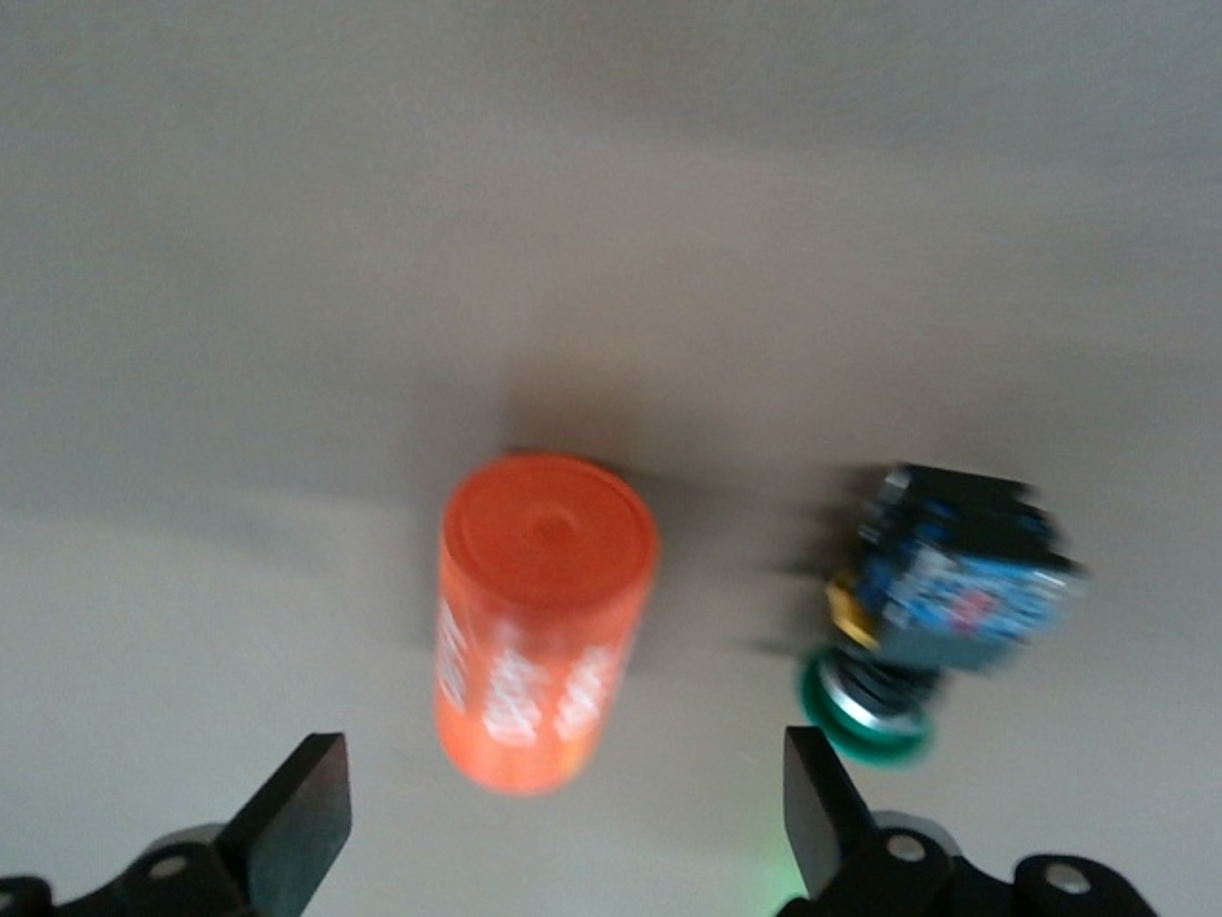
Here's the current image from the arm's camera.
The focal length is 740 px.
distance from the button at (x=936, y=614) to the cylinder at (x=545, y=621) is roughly 3 in
